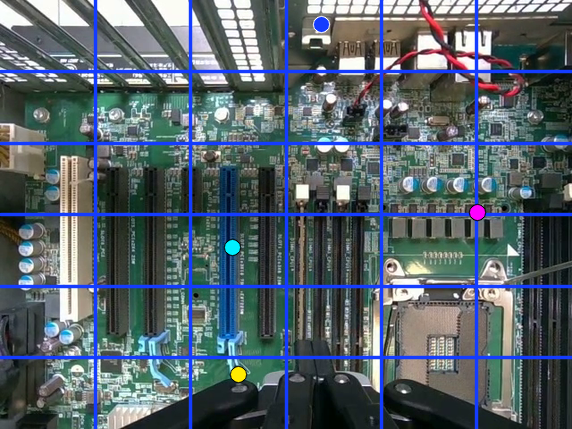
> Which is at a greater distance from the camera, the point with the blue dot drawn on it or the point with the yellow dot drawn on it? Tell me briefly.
That's the point with the yellow dot drawn on it.
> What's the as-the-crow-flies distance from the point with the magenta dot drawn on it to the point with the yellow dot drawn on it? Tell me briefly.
The distance is about 0.160 m.
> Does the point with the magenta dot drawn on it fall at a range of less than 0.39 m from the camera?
Yep
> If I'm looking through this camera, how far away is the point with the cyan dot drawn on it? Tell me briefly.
0.189 m or so.
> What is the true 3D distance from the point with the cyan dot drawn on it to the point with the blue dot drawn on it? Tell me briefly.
roughly 0.117 m
